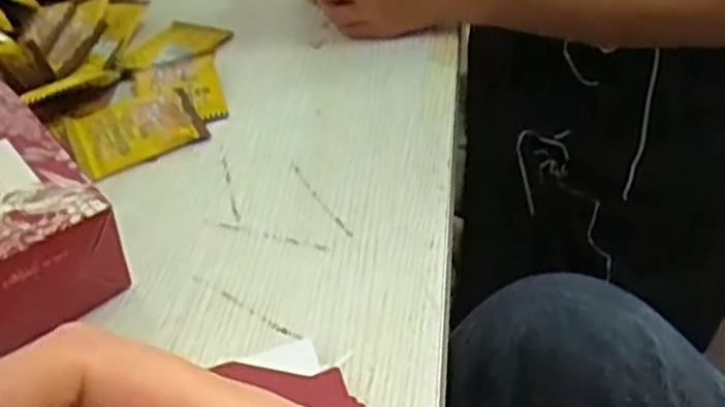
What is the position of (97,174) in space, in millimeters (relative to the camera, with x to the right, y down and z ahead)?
(-184, -20, 539)

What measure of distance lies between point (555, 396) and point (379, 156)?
0.204 m

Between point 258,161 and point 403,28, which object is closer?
point 258,161

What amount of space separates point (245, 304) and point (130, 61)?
0.335 metres

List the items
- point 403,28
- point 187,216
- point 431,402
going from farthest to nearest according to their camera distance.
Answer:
point 403,28 > point 187,216 > point 431,402

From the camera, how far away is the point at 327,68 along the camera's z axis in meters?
0.622

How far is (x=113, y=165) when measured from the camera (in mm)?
546

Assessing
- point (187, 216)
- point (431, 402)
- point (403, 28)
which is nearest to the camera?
point (431, 402)

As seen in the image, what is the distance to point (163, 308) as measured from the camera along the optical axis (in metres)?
0.427

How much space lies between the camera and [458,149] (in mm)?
780

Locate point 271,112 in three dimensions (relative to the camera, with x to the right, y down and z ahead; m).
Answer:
(-0.068, -0.068, 0.580)

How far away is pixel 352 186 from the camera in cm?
49.0

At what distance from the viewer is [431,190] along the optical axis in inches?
18.61

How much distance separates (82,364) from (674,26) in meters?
0.598

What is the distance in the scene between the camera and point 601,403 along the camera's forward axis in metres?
0.371

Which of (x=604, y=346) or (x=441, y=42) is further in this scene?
(x=441, y=42)

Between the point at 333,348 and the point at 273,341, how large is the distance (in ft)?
0.106

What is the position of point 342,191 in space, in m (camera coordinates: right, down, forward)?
(-0.013, -0.007, 0.485)

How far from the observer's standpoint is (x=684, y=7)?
610 millimetres

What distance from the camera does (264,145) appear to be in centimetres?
54.5

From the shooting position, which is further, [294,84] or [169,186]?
[294,84]

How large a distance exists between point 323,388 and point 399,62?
1.112 feet

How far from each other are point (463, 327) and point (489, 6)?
0.306 m
